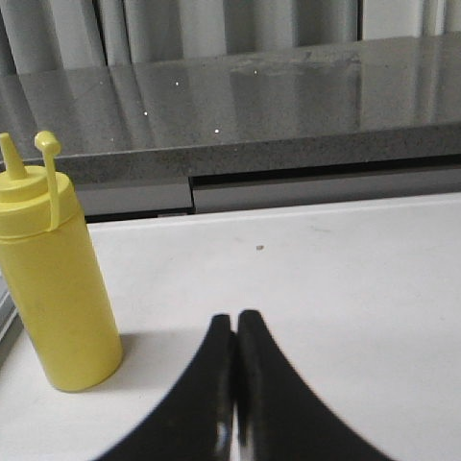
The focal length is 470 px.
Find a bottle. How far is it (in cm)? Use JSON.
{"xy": [30, 211], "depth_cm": 29.6}
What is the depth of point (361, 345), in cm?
38.6
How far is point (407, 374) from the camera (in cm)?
35.6
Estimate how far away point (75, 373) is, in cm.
36.2
